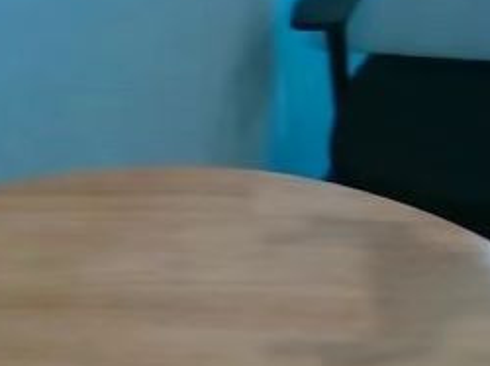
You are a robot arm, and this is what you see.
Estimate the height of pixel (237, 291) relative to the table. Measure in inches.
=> 0.0
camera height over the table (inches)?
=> 11.1
